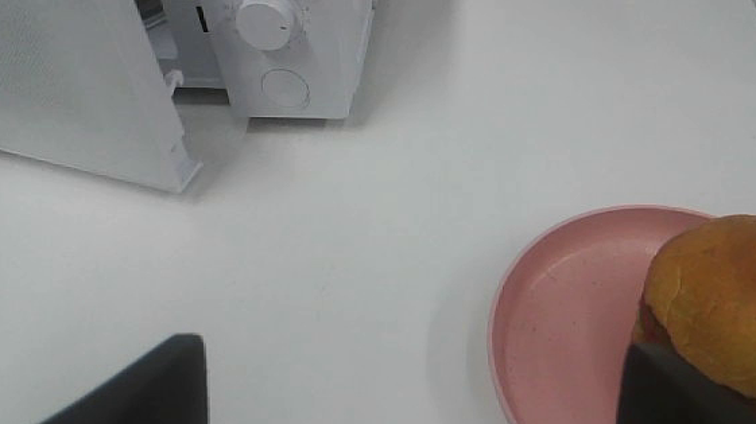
The microwave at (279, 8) sits 37 centimetres from the gripper's fingertips.
The forward offset of the burger from the gripper's fingertips along the gripper's pointing direction is 14 centimetres.
The distance from the fingertips to the pink plate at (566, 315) is 29 centimetres.
For the fingers to line up with the burger, the hand should shift 14 centimetres right.
